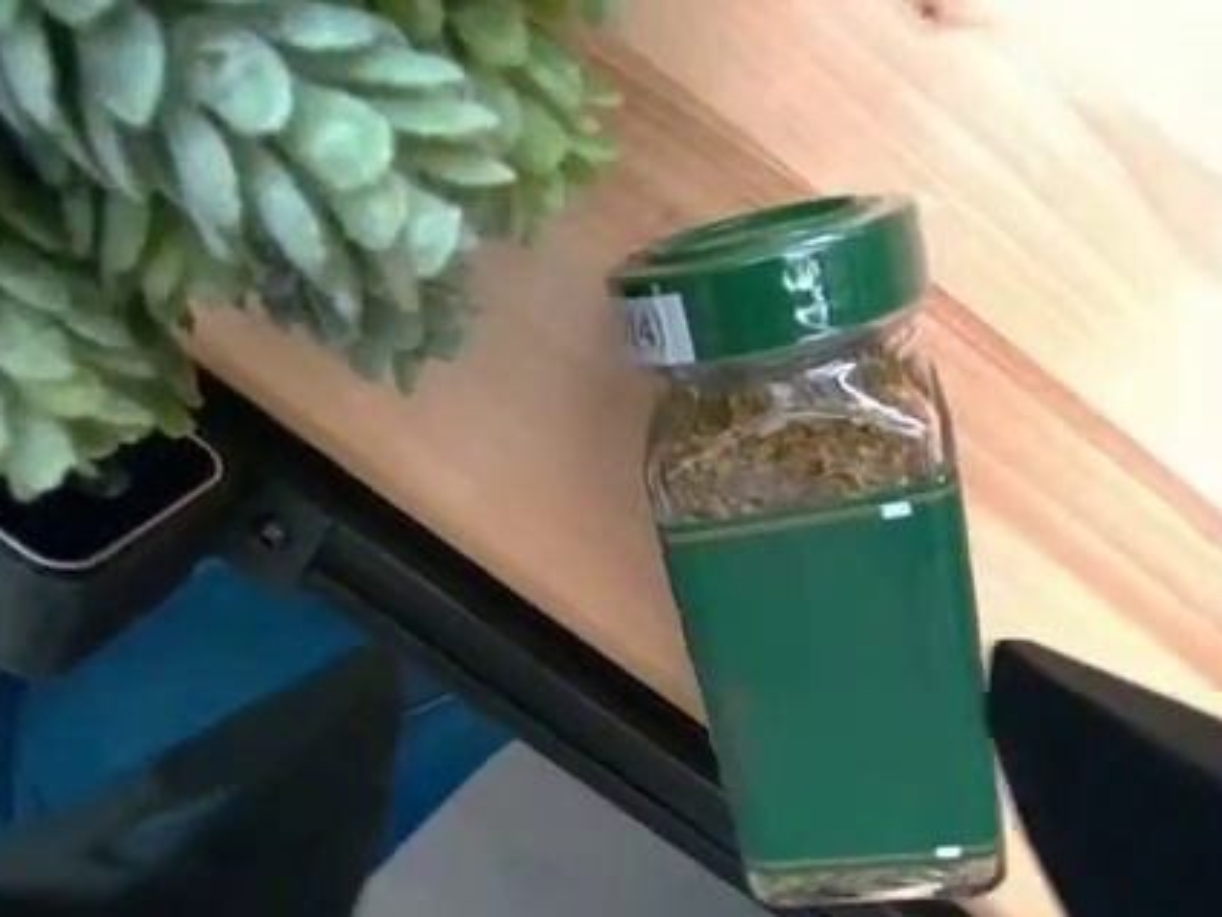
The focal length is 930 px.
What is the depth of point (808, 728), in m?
0.136
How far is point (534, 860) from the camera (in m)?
1.172
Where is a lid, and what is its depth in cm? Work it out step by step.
Pixel: (770, 278)
Opposite edges: (623, 316), (920, 242)
Size in pixels = √((920 − 623)² + (316 − 242)²) = 306 px
True size ≈ 3.9 cm
Distance from the camera = focal length × true size ÷ size in pixels = 930 × 3.9 ÷ 306 = 11.9 cm
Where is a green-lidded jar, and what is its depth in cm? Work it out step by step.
Pixel: (802, 465)
Opposite edges: (673, 584), (963, 535)
Size in pixels = √((963 − 673)² + (584 − 535)²) = 294 px
True size ≈ 4.0 cm
Distance from the camera = focal length × true size ÷ size in pixels = 930 × 4.0 ÷ 294 = 12.7 cm
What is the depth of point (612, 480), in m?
0.180
